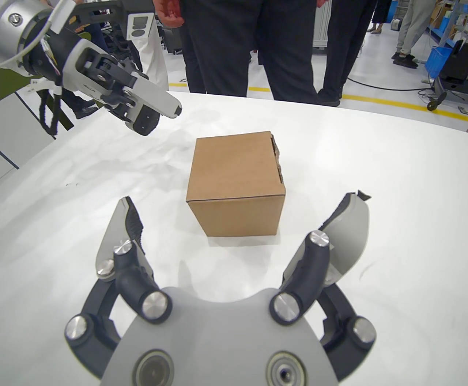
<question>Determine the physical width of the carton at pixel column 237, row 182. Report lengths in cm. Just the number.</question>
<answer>8.2</answer>
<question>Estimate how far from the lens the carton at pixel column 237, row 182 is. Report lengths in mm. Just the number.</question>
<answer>150</answer>
